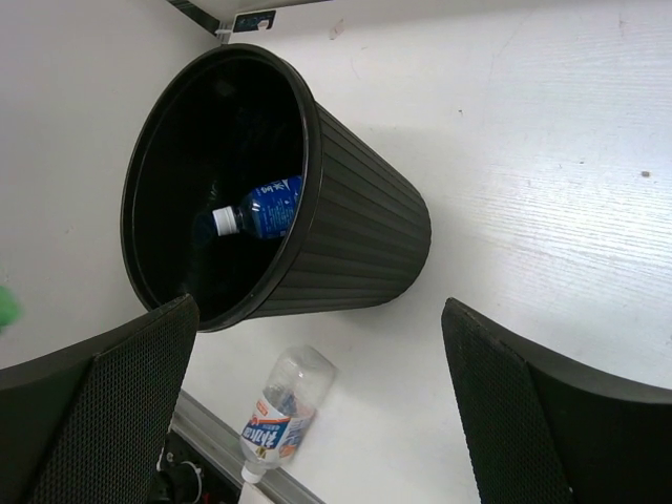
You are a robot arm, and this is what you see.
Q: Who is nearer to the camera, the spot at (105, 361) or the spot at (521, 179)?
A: spot at (105, 361)
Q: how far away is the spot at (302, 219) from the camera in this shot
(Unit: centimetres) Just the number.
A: 27.1
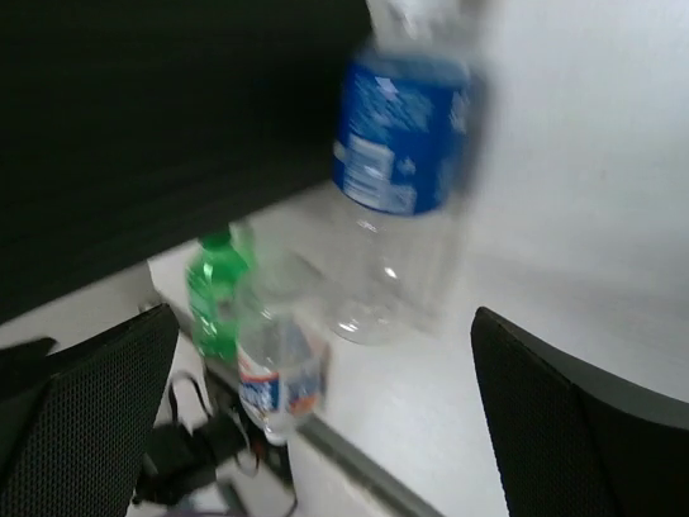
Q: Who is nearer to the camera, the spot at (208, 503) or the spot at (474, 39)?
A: spot at (474, 39)
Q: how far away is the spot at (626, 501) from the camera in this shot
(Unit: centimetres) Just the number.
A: 6.8
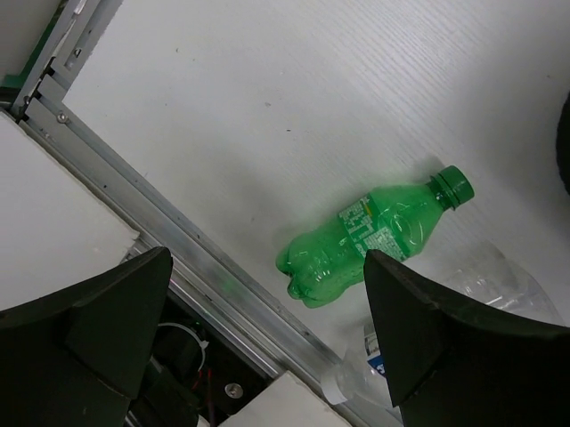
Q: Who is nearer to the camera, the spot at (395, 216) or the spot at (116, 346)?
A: spot at (116, 346)
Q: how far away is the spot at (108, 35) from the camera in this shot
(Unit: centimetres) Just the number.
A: 30.9
